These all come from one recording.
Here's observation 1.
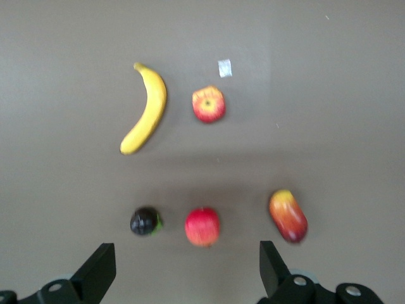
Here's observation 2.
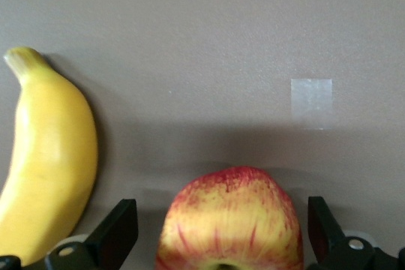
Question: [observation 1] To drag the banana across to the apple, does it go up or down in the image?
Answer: down

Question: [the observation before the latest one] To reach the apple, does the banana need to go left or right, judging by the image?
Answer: right

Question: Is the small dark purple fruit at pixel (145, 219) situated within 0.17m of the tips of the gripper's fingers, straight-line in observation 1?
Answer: No

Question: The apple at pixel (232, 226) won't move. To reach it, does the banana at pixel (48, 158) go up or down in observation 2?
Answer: down

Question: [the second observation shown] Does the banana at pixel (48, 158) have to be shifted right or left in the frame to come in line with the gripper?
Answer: right

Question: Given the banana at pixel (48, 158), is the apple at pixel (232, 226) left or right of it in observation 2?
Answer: right

